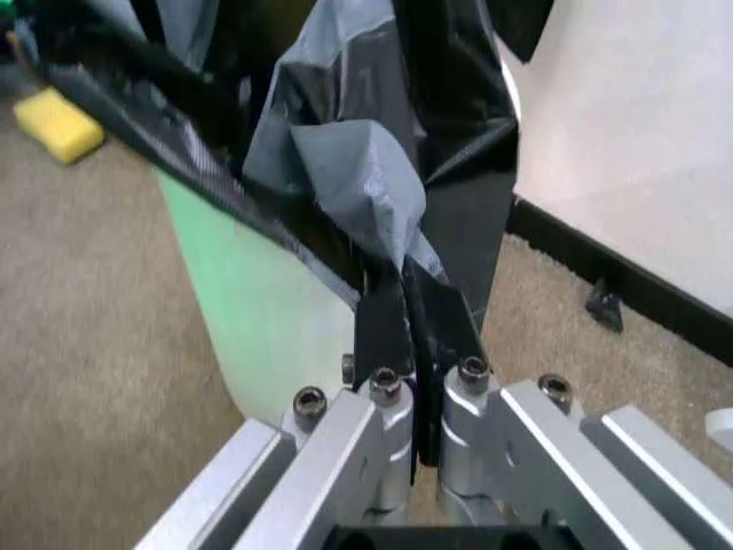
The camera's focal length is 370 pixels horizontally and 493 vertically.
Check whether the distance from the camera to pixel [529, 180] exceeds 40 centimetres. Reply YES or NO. YES
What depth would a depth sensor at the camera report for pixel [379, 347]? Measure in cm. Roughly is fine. approximately 10 centimetres
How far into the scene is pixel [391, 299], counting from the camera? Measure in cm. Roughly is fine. approximately 11 centimetres
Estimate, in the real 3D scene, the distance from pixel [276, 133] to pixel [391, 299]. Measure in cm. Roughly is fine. approximately 7 centimetres
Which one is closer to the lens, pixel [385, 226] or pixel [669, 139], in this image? pixel [385, 226]
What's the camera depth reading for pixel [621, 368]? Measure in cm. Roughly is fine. approximately 49 centimetres
